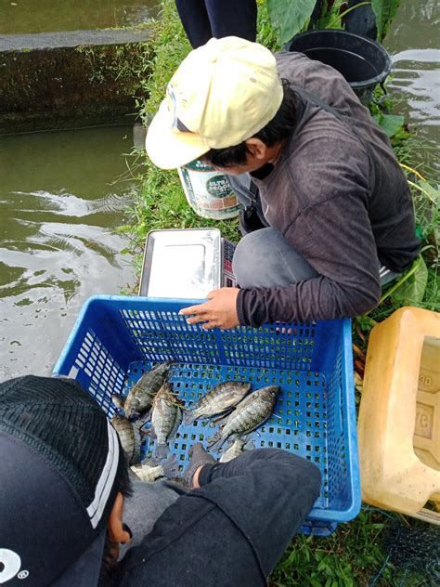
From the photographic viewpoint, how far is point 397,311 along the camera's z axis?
2244 millimetres

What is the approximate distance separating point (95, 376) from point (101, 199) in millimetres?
2675

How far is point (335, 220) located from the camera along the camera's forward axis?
4.91ft

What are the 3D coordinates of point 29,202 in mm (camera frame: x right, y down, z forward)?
(-2101, -1007, 4461)

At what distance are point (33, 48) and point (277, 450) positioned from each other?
516 centimetres

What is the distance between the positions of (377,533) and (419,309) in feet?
3.99

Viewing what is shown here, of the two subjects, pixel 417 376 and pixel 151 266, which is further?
pixel 151 266

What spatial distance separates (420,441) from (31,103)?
18.3 feet

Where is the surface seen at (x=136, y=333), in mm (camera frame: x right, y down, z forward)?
(-503, 245, 2453)

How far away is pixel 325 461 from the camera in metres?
2.27

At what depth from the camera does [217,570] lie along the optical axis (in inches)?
44.4

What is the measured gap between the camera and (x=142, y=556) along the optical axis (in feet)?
3.83

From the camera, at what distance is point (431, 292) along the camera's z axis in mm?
2811

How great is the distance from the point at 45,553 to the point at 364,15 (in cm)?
384

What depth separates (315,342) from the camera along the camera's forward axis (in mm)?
2299

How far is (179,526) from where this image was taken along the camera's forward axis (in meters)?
1.21

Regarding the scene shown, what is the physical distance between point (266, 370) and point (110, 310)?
104 centimetres

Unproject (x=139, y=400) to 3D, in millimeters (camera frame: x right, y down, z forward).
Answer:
(-484, 646, 2441)

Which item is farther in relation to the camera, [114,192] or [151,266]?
[114,192]

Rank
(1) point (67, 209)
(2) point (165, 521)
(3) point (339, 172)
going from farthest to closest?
(1) point (67, 209)
(3) point (339, 172)
(2) point (165, 521)

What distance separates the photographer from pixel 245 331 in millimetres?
2277

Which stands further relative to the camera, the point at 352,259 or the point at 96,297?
the point at 96,297

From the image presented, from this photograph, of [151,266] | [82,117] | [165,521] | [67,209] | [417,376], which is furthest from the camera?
[82,117]
